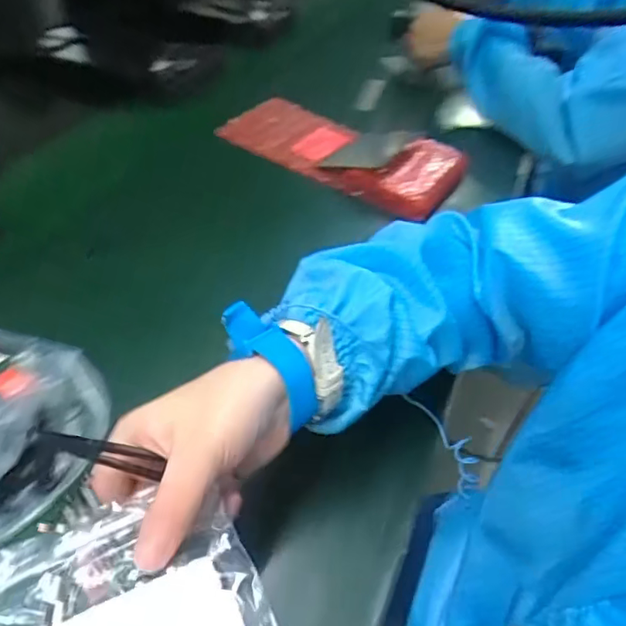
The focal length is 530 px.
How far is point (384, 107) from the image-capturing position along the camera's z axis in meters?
0.809

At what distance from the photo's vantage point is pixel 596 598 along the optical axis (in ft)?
0.817

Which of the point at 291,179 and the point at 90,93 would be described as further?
the point at 90,93

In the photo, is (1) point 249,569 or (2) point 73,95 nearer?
(1) point 249,569

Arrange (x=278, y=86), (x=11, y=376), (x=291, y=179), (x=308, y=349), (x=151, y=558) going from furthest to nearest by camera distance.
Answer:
(x=278, y=86) > (x=291, y=179) > (x=11, y=376) > (x=308, y=349) > (x=151, y=558)

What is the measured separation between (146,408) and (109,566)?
68mm

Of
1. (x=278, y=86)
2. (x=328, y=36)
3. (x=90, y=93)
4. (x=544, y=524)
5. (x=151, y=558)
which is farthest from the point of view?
(x=278, y=86)

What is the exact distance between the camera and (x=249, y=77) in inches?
42.21

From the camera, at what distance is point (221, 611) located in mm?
212

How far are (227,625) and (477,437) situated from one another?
3.848ft

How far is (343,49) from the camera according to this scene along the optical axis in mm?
1002

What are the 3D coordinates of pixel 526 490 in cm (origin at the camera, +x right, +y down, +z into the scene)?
(13.0, 10.8, 32.1)

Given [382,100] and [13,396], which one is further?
[382,100]

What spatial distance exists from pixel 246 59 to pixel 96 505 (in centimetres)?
97.1

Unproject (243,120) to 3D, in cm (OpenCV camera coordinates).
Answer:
(-8.8, -24.5, 67.2)

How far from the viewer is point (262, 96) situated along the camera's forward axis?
1154mm

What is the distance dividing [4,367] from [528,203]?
1.193 ft

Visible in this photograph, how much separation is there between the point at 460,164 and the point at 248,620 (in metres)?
0.513

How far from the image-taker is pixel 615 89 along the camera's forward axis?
58.9 cm

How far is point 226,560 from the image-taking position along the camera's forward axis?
21.8 cm

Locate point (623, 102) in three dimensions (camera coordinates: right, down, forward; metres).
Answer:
(0.349, -0.237, 0.594)

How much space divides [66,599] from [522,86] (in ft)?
2.553

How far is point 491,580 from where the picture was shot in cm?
34.7
